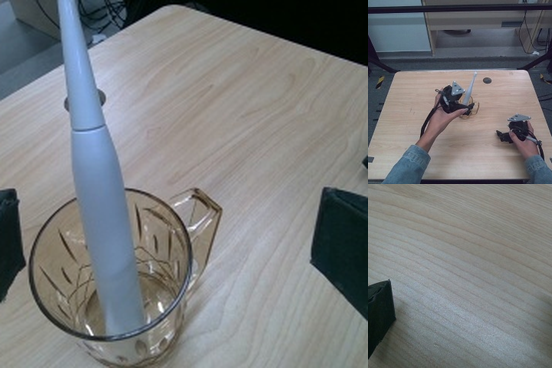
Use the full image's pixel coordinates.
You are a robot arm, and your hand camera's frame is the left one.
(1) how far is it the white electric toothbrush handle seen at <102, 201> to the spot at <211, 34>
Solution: 38.8 centimetres
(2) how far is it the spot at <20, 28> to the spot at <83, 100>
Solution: 194.5 centimetres
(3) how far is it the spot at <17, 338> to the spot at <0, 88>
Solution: 144.7 centimetres
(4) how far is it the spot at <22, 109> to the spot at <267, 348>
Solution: 34.4 centimetres
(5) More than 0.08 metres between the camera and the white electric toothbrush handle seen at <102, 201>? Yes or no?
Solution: Yes
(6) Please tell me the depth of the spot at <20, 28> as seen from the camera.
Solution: 168.9 centimetres
